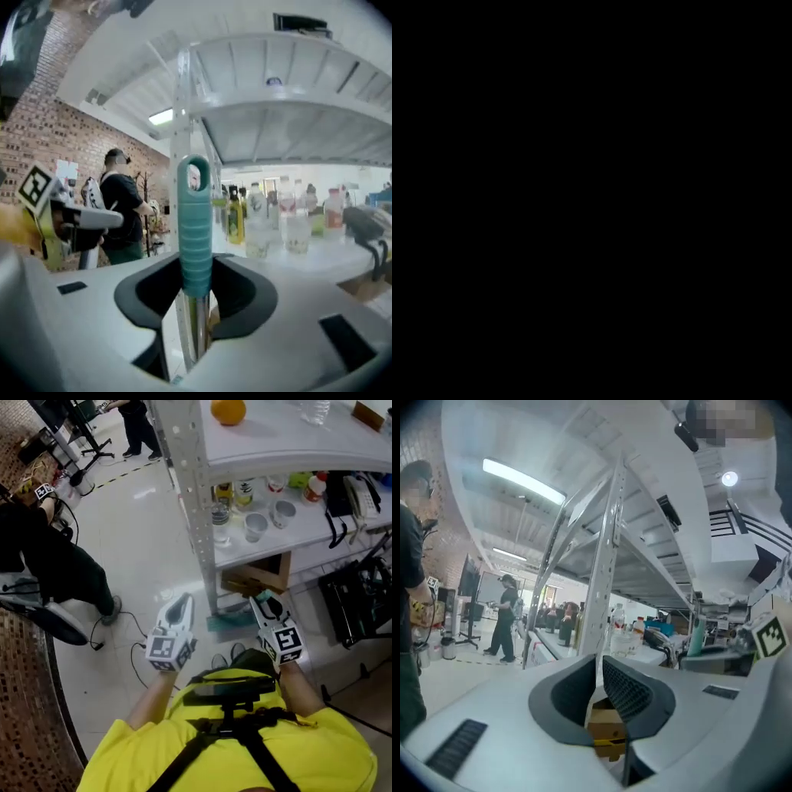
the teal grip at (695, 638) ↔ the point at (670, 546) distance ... 38.4 in
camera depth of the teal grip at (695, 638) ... 6.2 in
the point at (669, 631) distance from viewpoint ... 46.1 in
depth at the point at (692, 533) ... 47.7 in
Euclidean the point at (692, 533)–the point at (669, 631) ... 54.9 in
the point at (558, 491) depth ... 42.3 in
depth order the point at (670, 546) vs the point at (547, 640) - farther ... the point at (670, 546)
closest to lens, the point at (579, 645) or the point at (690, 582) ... the point at (579, 645)
